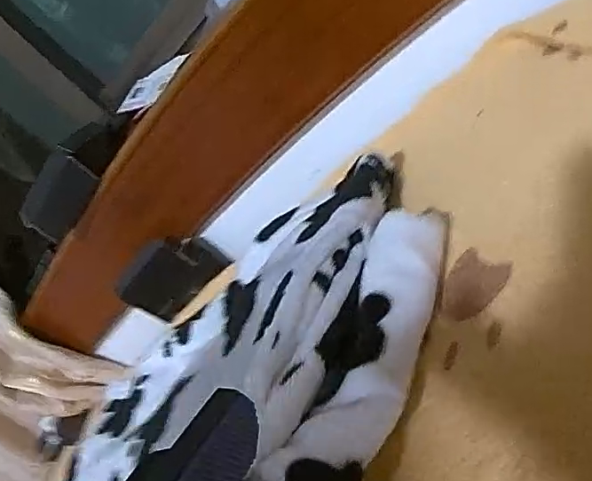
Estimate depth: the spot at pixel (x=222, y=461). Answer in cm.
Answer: 9.8cm
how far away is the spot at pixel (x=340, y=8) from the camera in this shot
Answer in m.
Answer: 0.398m
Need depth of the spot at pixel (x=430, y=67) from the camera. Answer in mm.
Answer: 422mm
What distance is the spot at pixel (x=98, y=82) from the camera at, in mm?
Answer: 615mm
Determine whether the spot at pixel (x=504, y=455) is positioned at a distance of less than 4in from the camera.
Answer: no
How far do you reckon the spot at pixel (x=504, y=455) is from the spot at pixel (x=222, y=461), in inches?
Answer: 4.4in
